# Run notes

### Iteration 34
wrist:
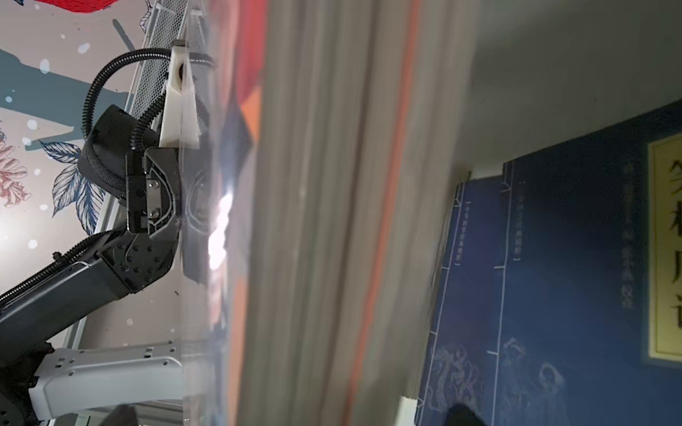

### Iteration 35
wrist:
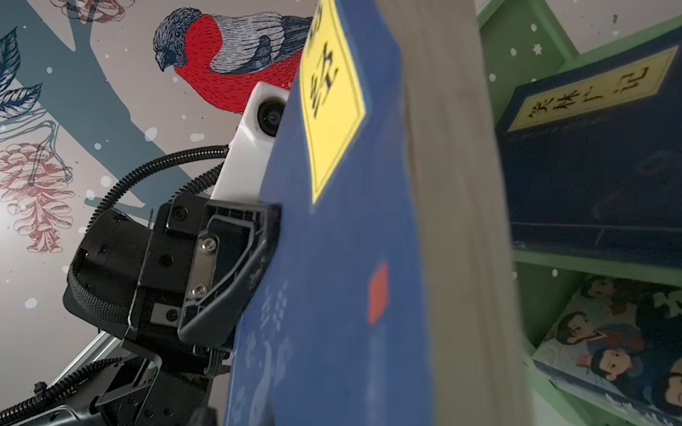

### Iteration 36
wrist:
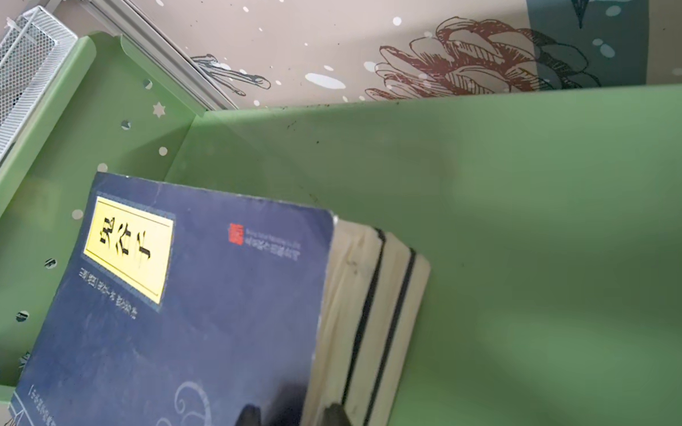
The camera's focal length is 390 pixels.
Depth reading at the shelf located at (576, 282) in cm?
11.9cm
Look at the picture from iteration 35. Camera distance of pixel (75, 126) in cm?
57.0cm
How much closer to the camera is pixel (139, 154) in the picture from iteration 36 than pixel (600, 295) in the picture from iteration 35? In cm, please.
8.6cm
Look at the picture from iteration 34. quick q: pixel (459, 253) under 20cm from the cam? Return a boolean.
false
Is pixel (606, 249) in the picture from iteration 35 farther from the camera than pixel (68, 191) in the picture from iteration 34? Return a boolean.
false
